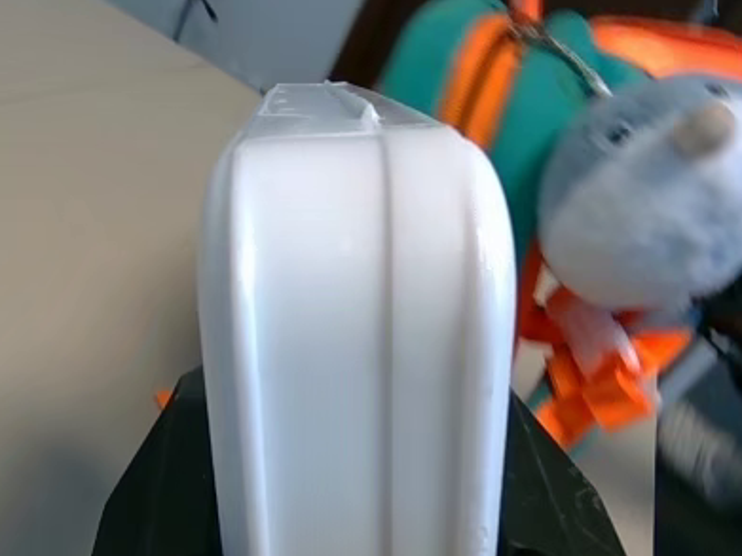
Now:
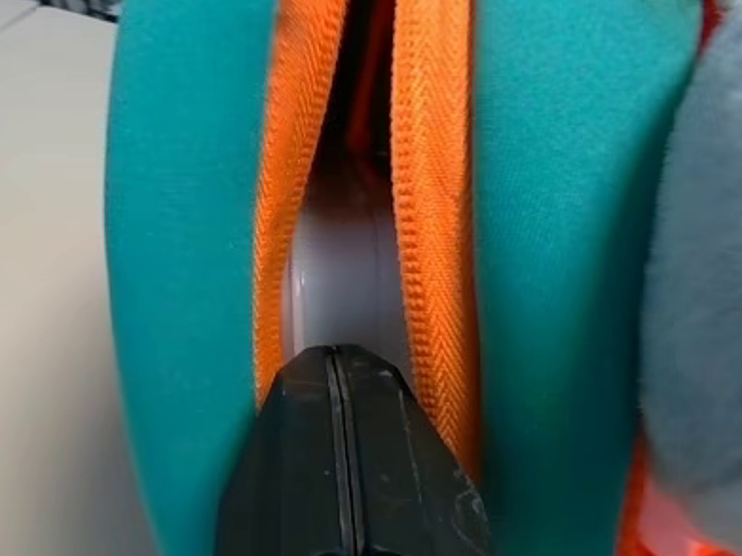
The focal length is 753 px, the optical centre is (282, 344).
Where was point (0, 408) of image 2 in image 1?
[176, 260]
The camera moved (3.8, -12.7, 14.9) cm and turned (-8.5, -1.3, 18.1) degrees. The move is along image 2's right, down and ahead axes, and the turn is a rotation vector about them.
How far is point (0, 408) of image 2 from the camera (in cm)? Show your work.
In image 1: (176, 260)
Lens distortion: small
Corrected for the turn = (176, 260) rotated by (8.5, 1.3, -18.1) degrees = (152, 182)
Parallax in y = 182 − 408 = -226 px
Pixels from centre = 182 − 344 = -162 px
Depth = (focal length × move down − pixels from centre × move ahead) / parallax = (753 × (-12.7) − (-162) × 14.9) / (-226) = (-9563.1 − (-2413.8)) / (-226) = -7149.3 / (-226) = 31.6 cm
